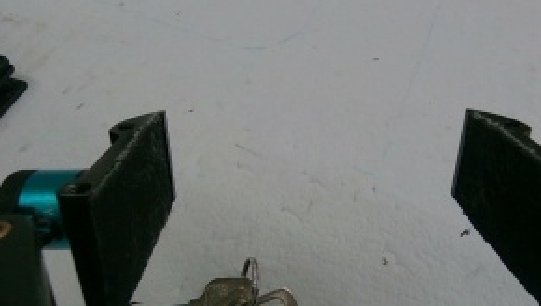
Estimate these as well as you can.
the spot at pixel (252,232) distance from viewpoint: 6.5 in
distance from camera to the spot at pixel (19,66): 8.8 in
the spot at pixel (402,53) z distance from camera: 9.1 in
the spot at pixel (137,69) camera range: 8.7 in
